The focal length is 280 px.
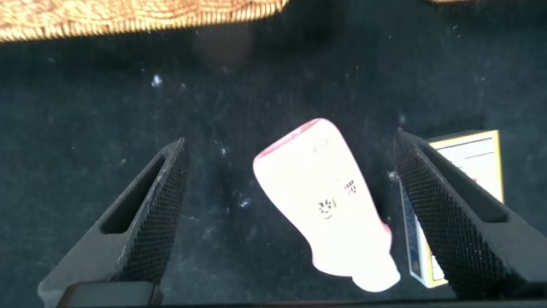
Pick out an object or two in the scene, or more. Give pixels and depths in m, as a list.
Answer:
- pink tube (329, 205): 0.153 m
- adjacent card box (480, 161): 0.177 m
- table (214, 111): 0.165 m

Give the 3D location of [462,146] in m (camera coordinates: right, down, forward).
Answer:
(0.124, -0.004, 0.174)

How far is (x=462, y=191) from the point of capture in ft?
0.271

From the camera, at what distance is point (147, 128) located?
0.160 metres

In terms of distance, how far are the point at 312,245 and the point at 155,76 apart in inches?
5.25

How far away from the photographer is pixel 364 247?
0.528ft

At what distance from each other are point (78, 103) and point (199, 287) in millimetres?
130

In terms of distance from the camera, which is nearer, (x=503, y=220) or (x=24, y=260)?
(x=503, y=220)

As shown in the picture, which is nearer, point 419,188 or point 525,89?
point 419,188

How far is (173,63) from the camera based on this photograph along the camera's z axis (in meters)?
0.159

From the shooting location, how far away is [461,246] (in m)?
0.076

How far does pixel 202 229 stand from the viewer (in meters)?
0.170

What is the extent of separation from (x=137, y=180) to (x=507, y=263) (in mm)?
104

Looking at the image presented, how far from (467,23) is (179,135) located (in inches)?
8.05

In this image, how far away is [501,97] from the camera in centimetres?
19.4

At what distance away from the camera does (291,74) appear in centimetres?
17.0

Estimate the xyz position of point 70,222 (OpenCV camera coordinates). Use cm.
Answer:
(-11.3, 3.9, 15.6)

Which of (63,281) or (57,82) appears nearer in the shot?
(63,281)
